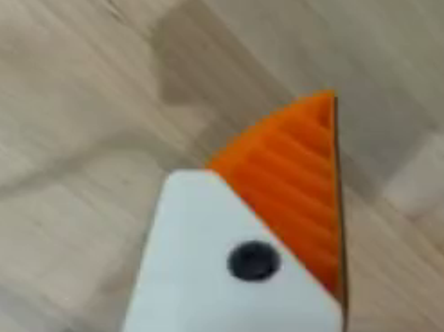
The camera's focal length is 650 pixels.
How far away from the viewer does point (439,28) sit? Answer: 209 millimetres
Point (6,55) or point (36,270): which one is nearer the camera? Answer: Point (6,55)
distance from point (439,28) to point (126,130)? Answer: 108 millimetres
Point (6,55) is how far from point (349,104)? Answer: 107 millimetres
